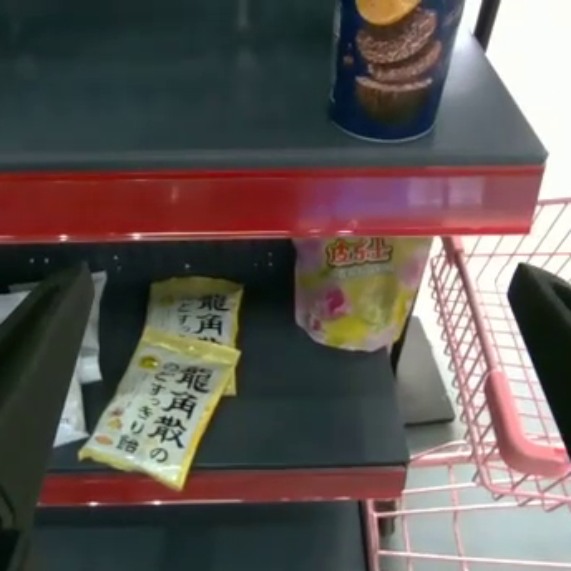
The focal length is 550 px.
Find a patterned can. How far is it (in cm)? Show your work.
Location: (394, 34)
Edge pixels: (335, 66), (447, 72)
Apparent size = √((447 − 335)² + (72 − 66)²) = 112 px
Real size ≈ 6.0 cm
Distance from the camera = focal length × real size / apparent size = 550 × 6.0 / 112 = 29.5 cm
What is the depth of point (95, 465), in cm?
62.2
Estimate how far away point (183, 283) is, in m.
0.783
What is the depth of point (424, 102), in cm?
30.1
